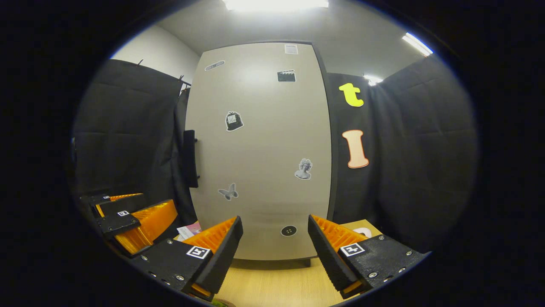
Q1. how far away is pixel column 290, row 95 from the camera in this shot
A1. approx. 285 mm

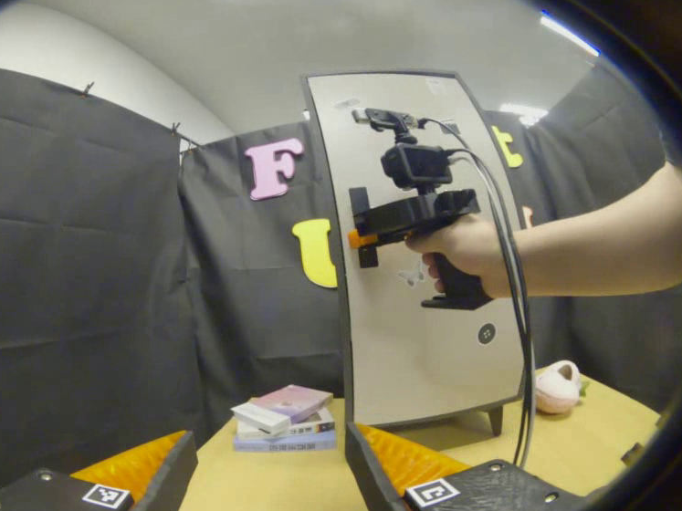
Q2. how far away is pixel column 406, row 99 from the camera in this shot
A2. approx. 566 mm

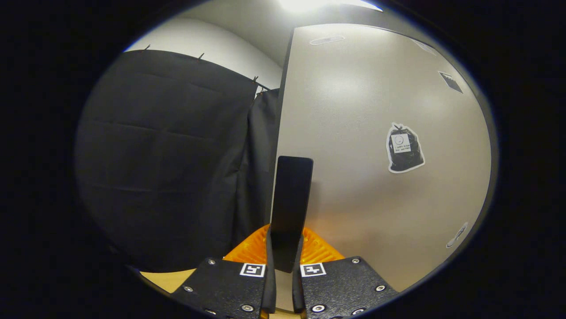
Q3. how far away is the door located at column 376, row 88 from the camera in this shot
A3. approx. 126 mm

